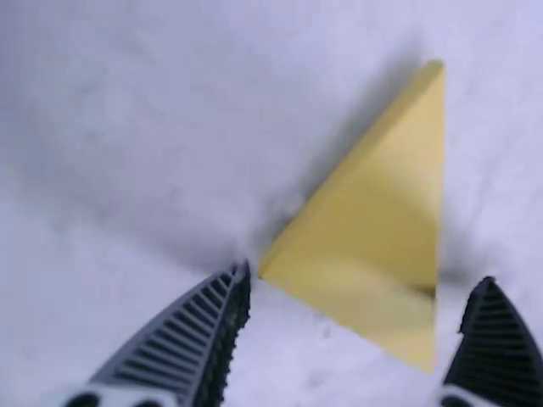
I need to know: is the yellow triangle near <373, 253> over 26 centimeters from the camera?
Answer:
no
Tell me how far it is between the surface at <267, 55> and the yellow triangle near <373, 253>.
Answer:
7 centimeters
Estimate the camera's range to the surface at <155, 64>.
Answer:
10 centimeters
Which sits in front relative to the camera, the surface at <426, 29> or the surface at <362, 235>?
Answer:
the surface at <426, 29>
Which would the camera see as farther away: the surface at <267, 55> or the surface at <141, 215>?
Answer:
the surface at <141, 215>
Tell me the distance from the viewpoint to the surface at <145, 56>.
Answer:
10 centimeters
